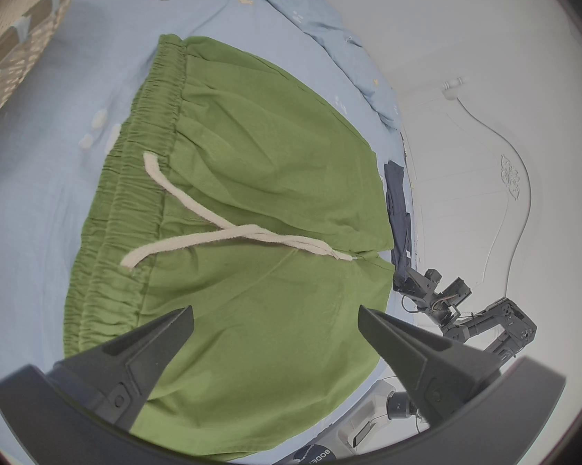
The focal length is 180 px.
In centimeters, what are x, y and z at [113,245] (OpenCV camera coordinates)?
(-9.5, 0.8, 7.0)

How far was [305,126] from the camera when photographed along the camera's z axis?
0.727 feet

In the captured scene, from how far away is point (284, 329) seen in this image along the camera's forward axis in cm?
16.2

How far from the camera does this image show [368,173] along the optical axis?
0.390 meters

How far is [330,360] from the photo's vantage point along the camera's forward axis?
211 millimetres

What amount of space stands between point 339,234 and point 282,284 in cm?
10.1

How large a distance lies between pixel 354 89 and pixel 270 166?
1.878 feet

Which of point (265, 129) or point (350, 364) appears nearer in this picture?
point (265, 129)

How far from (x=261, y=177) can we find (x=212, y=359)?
14.8 centimetres

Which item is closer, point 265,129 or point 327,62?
point 265,129

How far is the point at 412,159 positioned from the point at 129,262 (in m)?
1.241

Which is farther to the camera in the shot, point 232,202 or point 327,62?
point 327,62

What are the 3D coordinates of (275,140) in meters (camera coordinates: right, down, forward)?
(-0.013, -0.082, 0.148)

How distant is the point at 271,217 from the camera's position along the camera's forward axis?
15.5 cm

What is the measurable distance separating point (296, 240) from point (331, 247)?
0.198 ft

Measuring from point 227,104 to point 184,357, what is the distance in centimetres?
19.0

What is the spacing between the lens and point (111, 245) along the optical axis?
7.0 cm

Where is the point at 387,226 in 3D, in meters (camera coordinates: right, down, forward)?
(0.247, -0.014, 0.431)

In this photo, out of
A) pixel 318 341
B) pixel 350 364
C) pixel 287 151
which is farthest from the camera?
pixel 350 364

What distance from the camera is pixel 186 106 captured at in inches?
3.93

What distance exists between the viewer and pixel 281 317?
0.524 feet

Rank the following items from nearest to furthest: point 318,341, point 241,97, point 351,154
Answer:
point 241,97 < point 318,341 < point 351,154

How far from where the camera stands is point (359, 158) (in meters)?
0.355
